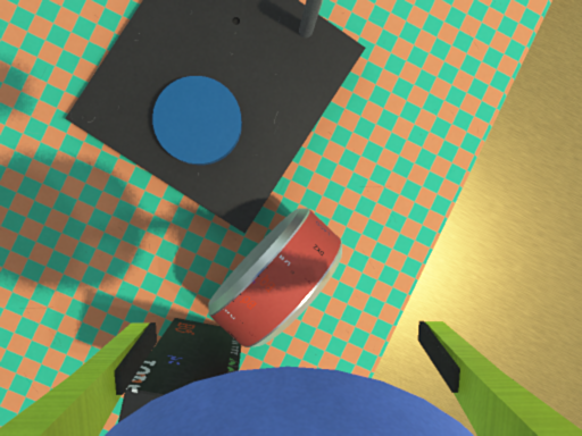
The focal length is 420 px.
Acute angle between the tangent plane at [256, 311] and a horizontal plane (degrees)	22
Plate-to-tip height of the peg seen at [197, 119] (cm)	1.1
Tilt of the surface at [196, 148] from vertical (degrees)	90
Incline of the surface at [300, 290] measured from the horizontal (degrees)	9
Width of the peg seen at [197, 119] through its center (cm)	5.4
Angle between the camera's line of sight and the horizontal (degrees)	85
